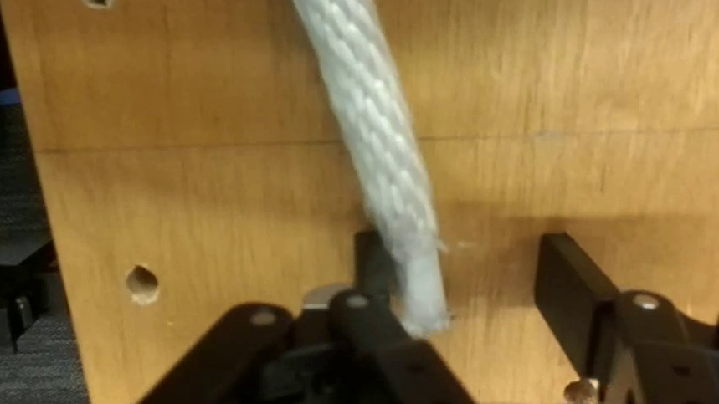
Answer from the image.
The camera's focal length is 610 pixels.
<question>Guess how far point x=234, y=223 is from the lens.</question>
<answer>17.0 centimetres</answer>
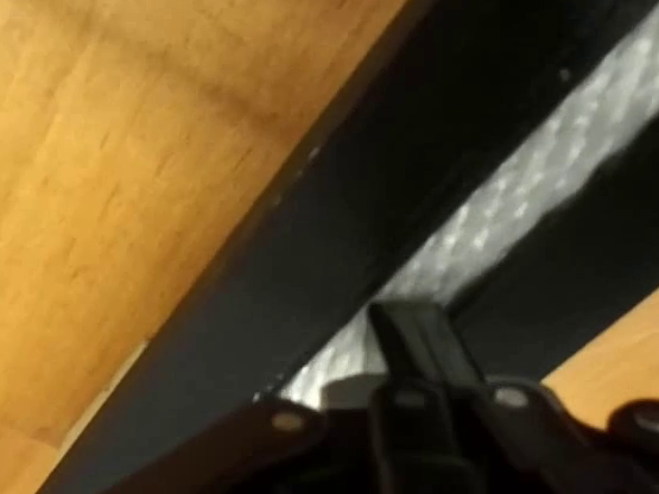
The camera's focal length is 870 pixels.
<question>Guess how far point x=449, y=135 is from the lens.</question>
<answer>15.0 centimetres</answer>
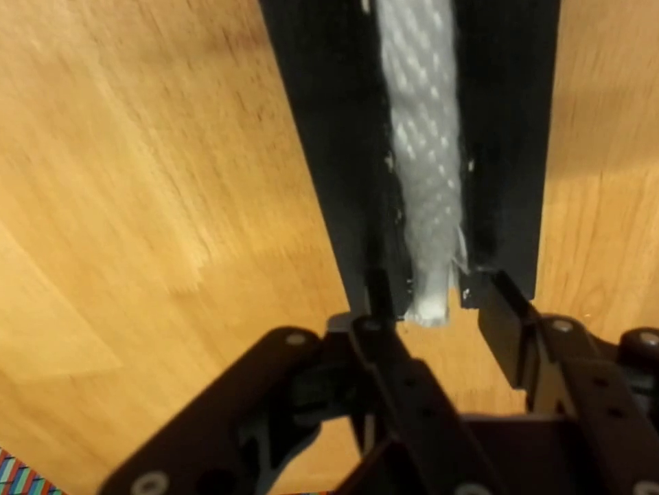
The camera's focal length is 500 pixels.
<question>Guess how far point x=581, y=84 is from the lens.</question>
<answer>18.6 centimetres</answer>
